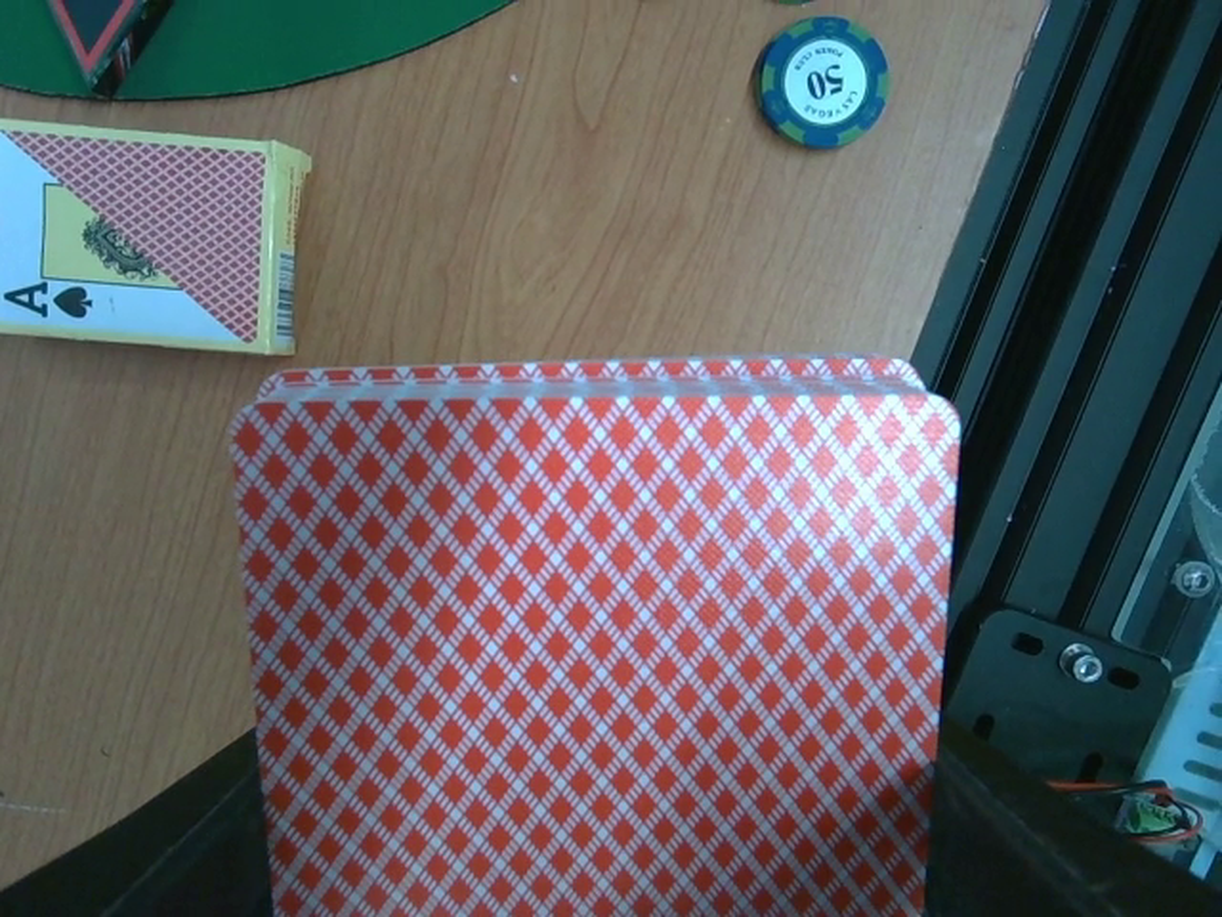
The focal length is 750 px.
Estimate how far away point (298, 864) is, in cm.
6.8
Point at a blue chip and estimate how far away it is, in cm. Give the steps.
Pixel: (821, 81)
Opposite edges: (755, 82), (886, 82)
Size in the image = 886 - 755 = 131 px
True size ≈ 4.1 cm
Distance = focal length × true size / size in the image = 750 × 4.1 / 131 = 23.5 cm
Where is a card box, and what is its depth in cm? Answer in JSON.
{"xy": [144, 239], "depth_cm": 22.6}
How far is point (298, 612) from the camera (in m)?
0.06
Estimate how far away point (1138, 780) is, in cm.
24.9
